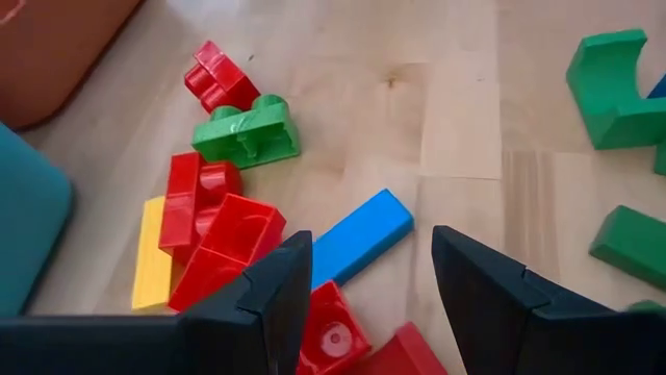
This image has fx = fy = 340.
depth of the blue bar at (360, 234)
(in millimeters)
Maybe 178 mm.

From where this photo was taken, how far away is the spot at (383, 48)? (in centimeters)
Roughly 26.4 cm.

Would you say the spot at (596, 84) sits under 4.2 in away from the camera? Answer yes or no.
no

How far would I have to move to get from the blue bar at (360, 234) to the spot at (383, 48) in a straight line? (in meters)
approx 0.162 m

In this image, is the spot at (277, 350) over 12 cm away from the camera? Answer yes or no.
no

